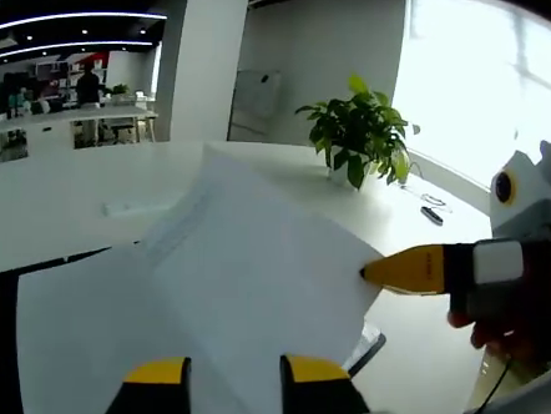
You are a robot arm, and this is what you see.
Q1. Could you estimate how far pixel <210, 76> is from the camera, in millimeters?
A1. ~2614 millimeters.

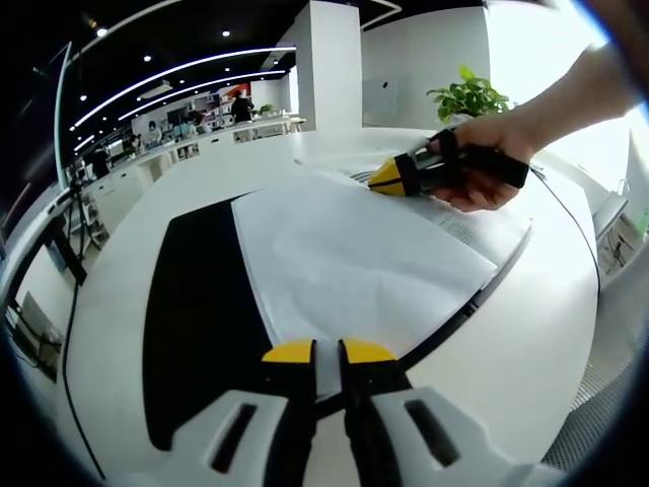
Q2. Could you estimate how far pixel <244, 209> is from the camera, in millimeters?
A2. ~276 millimeters.

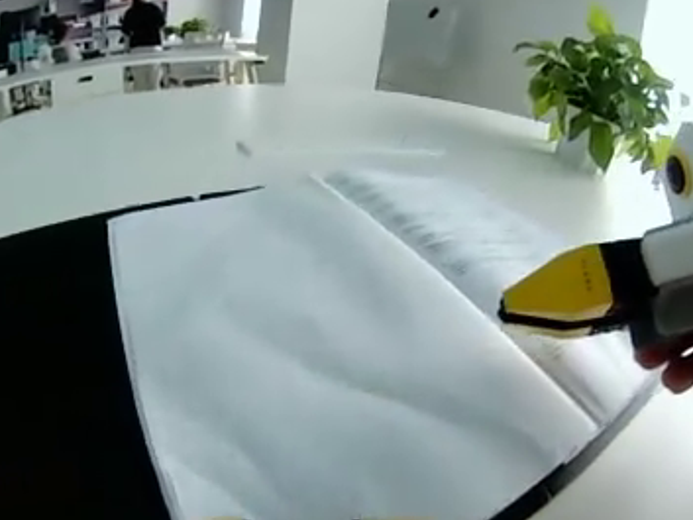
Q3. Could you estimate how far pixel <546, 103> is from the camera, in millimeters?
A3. ~798 millimeters.

